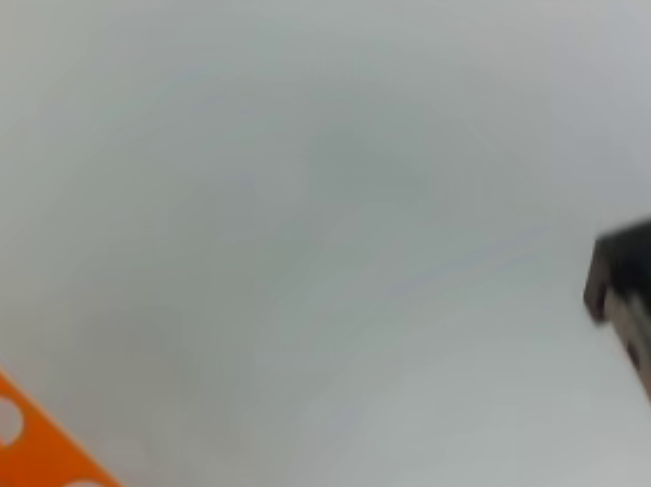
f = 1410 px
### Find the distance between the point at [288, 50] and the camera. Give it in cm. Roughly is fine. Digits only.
54

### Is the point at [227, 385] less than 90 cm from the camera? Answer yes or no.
Yes

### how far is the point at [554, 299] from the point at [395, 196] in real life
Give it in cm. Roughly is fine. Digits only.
7

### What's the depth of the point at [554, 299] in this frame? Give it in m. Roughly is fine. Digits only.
0.49

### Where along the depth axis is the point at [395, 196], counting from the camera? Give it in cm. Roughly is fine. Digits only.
51

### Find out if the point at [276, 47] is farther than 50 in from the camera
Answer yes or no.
No

